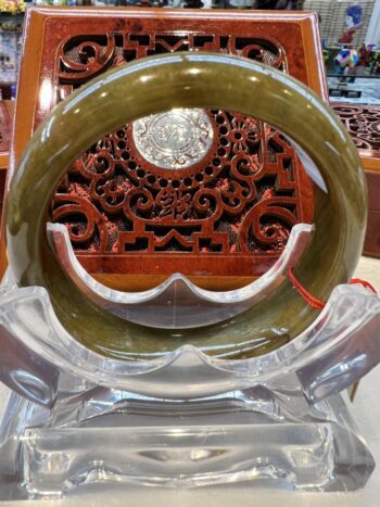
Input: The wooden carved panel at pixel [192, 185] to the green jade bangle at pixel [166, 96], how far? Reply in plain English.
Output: My estimate is 7.4 cm.
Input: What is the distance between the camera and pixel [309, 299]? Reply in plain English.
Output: Estimated at 18.0 cm.
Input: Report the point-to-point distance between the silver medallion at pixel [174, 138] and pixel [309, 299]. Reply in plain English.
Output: Best guess: 7.6 cm.
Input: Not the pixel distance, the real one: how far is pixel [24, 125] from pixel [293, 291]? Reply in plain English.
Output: Estimated: 9.5 cm.
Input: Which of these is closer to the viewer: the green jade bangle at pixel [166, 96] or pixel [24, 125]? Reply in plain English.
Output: Should be the green jade bangle at pixel [166, 96].
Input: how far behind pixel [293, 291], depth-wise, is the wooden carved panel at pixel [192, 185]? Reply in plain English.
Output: Around 4.3 cm deeper.
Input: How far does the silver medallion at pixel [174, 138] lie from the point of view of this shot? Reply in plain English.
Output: Its depth is about 23.2 cm.
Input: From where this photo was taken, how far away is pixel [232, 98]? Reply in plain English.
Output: Somewhere near 16.0 cm.
